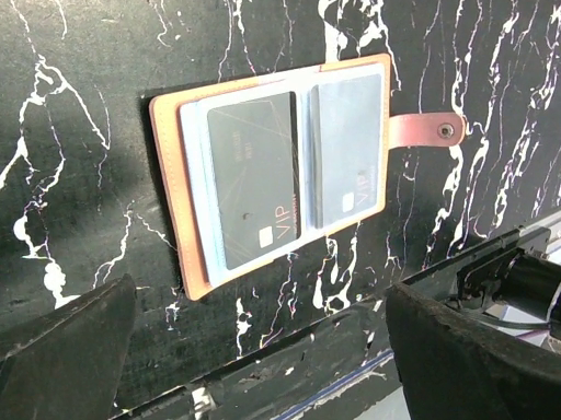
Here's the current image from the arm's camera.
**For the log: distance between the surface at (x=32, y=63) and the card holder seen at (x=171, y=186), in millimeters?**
70 millimeters

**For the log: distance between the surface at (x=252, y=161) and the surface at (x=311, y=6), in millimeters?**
86 millimeters

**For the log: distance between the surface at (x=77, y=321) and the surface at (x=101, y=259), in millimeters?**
95 millimeters

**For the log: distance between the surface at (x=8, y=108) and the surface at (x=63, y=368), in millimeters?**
106 millimeters

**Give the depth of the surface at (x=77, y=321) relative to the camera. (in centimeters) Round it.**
10 centimeters

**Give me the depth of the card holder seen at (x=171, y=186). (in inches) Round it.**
8 inches

